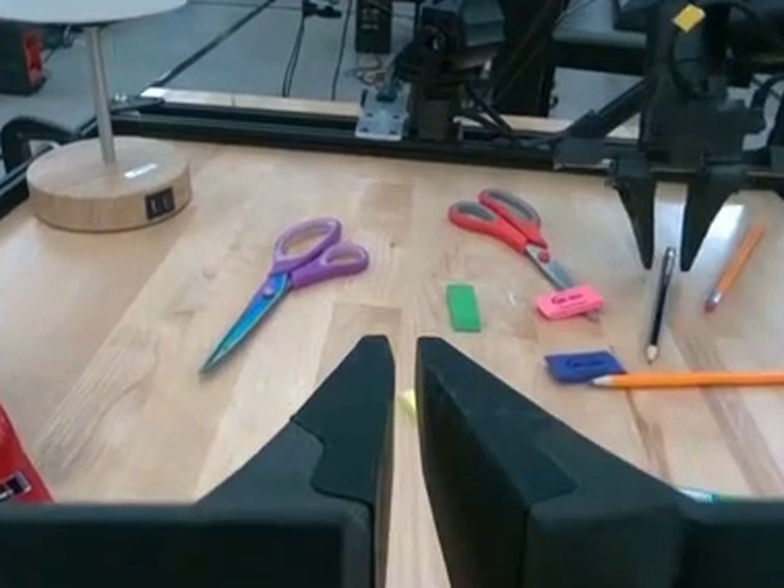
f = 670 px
Pulling the pink eraser located at (576, 301) to centre it in the picture: is the trailing edge its left or right side?
Options: left | right
right
Rotate the picture 90 degrees clockwise: which edge, bottom or top, is the pink eraser located at (576, 301) now closer to?
Options: top | bottom
bottom
A lid slides in horizontally and hides the purple-teal scissors only after hiding the blue eraser located at (576, 367). From which side of the image does it enter: right or left?
Options: right | left
right
Working up from the photo's lower edge, would the purple-teal scissors be met later than the blue eraser located at (576, 367)?
Options: yes | no
yes
If a sheet were pulled sideways across the picture so it covered the purple-teal scissors before the green eraser located at (460, 297), which side would it come from, right or left?
Options: left | right
left
